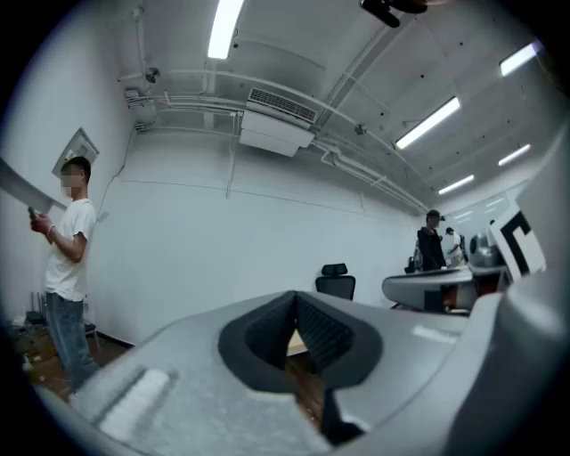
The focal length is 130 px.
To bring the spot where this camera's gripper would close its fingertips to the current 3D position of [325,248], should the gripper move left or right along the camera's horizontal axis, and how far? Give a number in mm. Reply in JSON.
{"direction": "right", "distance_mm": 517}

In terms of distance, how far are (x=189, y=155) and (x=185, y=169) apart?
0.255 metres

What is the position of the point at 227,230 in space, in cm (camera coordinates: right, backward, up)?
(-76.6, -152.8, -4.7)

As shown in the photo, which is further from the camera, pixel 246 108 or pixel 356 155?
pixel 356 155

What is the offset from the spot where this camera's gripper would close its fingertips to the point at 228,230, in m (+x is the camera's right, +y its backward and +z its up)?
(-0.764, -1.423, 0.006)

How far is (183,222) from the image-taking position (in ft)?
4.397

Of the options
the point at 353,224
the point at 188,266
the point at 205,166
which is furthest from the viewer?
the point at 353,224

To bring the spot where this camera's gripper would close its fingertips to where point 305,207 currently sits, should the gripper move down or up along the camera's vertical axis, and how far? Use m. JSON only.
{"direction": "up", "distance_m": 0.340}

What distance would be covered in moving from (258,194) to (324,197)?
115.1cm

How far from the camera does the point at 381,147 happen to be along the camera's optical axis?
8.628 feet

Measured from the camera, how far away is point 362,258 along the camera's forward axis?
226.8cm

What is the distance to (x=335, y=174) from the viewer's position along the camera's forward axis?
8.615ft

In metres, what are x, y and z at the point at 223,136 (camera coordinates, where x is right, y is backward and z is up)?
(-1.101, -1.803, 1.453)

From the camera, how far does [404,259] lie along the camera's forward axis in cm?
294.2

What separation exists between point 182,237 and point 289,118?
194.8 centimetres

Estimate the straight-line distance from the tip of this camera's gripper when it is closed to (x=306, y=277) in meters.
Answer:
1.772

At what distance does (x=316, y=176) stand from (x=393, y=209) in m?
2.664

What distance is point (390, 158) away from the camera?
9.618 ft

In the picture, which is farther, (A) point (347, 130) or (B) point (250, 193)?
(A) point (347, 130)

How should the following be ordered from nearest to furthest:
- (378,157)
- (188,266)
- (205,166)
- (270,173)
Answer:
(188,266)
(205,166)
(270,173)
(378,157)

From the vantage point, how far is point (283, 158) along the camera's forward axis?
7.216ft

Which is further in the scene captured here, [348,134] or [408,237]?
[408,237]

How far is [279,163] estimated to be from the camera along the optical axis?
2.123 metres

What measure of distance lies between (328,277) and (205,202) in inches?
73.15

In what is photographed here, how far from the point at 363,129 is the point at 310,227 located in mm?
1588

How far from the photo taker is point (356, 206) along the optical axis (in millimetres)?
2610

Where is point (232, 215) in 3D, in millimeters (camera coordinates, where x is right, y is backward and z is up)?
(-730, -1603, 130)
